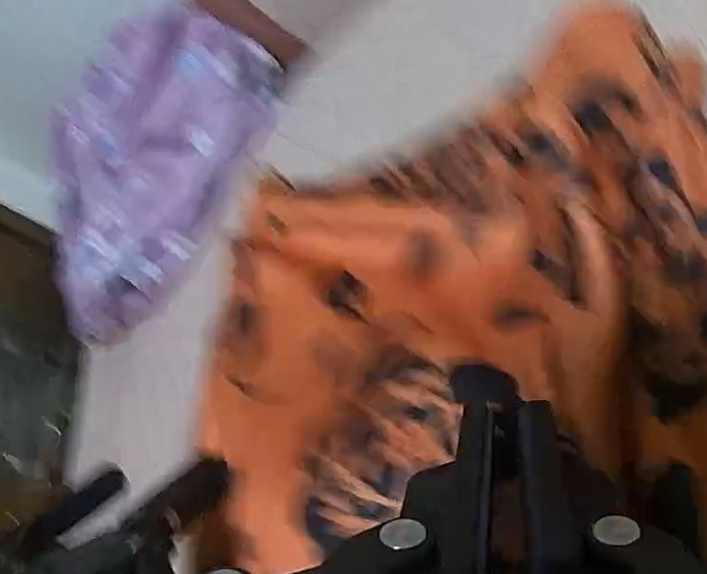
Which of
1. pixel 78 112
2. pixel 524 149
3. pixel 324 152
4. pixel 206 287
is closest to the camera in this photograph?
pixel 524 149

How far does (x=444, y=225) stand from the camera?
0.641 feet

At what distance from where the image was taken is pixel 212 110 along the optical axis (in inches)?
21.93

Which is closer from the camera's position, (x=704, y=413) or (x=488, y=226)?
(x=704, y=413)

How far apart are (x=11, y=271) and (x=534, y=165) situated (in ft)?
4.413

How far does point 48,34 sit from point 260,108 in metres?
0.675

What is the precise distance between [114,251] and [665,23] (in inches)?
22.30

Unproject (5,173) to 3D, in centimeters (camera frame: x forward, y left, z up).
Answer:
(121.2, 86.4, 25.3)

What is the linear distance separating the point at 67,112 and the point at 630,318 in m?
0.967

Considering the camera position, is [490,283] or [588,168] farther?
[490,283]

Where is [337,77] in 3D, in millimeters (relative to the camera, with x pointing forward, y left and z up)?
(455, 18, 169)

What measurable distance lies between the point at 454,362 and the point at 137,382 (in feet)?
1.669

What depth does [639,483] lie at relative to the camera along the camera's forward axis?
105mm

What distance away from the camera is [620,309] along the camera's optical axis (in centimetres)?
12.3

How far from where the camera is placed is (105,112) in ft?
2.092

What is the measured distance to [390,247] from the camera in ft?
0.707

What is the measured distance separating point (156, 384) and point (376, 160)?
32.1 cm

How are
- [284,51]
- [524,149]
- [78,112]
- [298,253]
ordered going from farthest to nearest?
[78,112] → [284,51] → [298,253] → [524,149]

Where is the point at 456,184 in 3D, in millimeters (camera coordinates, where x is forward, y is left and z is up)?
(195, -35, 35)

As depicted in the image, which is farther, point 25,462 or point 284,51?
point 25,462

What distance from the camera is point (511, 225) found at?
0.172 m

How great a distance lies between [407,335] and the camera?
177mm

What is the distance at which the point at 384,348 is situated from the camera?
0.586 ft
